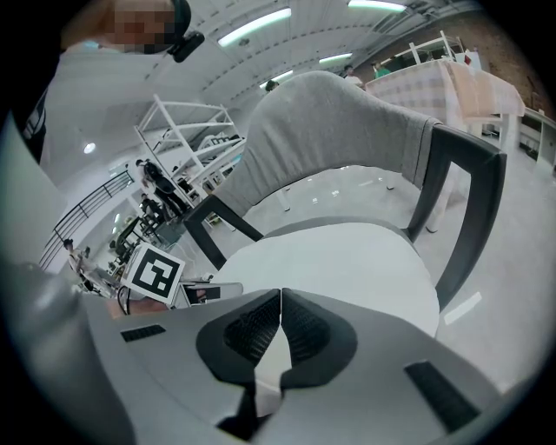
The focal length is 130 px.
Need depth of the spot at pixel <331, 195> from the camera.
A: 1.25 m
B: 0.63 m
A: 1.25 m
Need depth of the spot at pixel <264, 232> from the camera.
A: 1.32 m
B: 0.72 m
A: 1.32 m
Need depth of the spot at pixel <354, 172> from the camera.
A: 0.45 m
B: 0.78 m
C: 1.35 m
C: 1.35 m
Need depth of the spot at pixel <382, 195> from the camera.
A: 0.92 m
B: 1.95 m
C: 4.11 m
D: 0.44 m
A: 0.92 m
